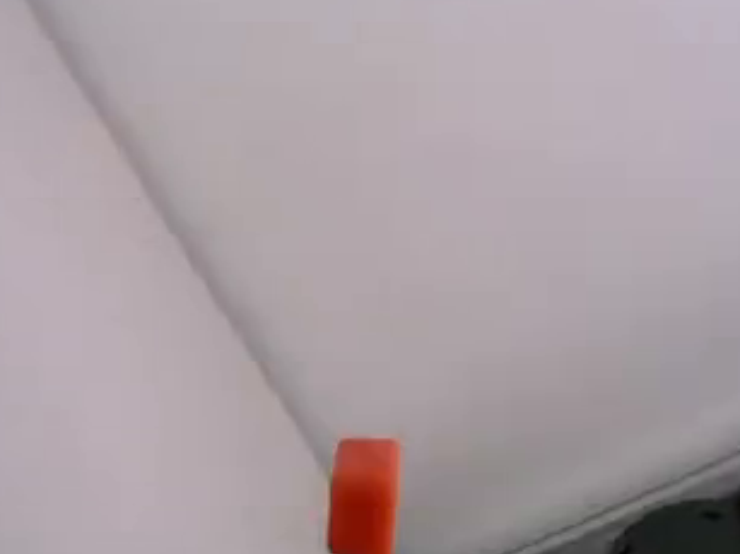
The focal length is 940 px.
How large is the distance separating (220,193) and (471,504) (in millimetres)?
405

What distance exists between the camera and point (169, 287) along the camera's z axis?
86.6cm

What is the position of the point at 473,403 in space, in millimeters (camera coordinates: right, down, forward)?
(103, 127, 941)

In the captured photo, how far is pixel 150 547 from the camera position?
639mm

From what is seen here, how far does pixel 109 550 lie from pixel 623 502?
0.549 meters

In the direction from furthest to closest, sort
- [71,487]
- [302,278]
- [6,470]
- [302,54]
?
[302,278] → [302,54] → [71,487] → [6,470]

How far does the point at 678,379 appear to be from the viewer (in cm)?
91.1

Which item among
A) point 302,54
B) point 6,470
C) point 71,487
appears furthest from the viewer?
point 302,54

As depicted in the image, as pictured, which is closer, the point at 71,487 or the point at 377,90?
the point at 71,487

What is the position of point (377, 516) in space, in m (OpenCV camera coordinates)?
(0.001, 0.023, 0.089)

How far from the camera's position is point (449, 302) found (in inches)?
36.11

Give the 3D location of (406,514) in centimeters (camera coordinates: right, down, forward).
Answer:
(3.8, 24.7, 97.8)

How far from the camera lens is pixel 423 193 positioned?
89.2cm

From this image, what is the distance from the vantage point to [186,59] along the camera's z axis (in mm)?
884

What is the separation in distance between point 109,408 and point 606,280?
47.4cm

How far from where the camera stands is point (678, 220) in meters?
0.870

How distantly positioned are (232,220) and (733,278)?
480 millimetres

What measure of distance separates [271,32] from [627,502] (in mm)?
576

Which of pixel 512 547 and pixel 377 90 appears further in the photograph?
pixel 512 547

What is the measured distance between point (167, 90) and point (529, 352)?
0.430 m

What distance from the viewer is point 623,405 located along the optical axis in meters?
0.924

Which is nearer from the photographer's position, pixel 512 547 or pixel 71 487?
pixel 71 487

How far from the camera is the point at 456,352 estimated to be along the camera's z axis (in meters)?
0.930
